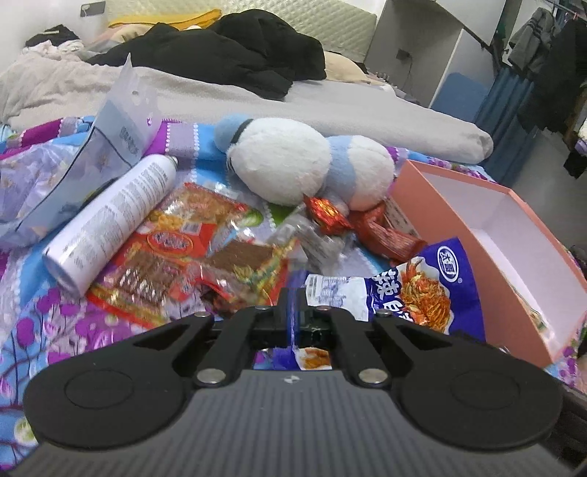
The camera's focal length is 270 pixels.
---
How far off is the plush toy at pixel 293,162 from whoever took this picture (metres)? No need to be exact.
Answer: 0.33m
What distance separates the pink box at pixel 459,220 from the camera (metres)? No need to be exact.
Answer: 0.26m
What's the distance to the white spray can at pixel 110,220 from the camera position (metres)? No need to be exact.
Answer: 0.23m
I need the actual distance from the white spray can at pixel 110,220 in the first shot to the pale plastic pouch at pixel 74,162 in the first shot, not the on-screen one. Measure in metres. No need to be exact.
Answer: 0.07m
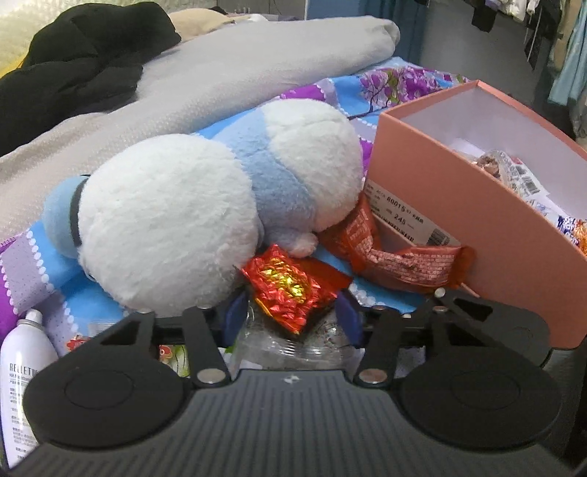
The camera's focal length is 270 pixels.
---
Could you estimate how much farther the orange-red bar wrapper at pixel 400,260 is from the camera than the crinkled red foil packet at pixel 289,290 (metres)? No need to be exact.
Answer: 0.04m
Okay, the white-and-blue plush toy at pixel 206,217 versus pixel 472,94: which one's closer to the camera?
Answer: the white-and-blue plush toy at pixel 206,217
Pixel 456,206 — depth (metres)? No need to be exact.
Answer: 0.16m
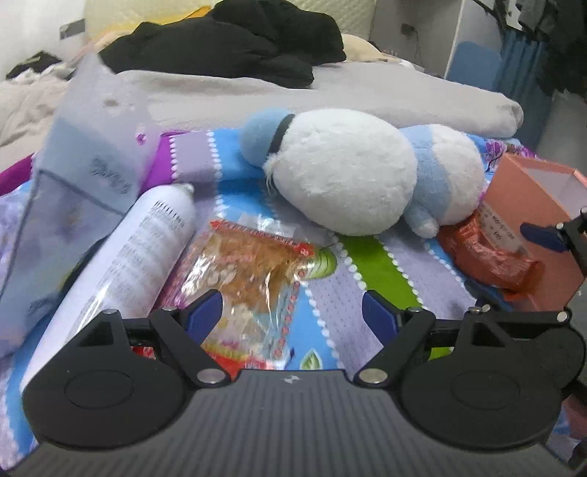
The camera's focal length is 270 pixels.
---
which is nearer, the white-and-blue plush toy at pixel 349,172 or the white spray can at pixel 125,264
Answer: the white spray can
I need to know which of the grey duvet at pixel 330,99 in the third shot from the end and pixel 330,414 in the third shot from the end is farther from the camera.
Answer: the grey duvet at pixel 330,99 in the third shot from the end
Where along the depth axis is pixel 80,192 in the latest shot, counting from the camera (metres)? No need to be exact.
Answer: 0.13m
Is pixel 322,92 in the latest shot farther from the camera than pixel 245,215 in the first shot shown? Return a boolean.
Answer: true
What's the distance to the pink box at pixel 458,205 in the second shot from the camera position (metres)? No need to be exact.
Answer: 0.16m
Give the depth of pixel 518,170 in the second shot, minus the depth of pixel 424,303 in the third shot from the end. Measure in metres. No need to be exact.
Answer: 0.09m
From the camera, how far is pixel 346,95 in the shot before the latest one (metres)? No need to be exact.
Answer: 0.39m
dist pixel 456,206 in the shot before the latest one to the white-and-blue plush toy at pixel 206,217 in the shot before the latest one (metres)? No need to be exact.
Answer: 0.16m
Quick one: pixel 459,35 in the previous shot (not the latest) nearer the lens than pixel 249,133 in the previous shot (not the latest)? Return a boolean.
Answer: false
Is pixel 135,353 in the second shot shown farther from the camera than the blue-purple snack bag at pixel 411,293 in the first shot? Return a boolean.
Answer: false
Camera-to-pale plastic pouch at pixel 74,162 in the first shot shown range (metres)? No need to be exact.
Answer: 0.19m
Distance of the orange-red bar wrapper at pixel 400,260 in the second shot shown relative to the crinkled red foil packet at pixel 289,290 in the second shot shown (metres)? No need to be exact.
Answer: 0.09m
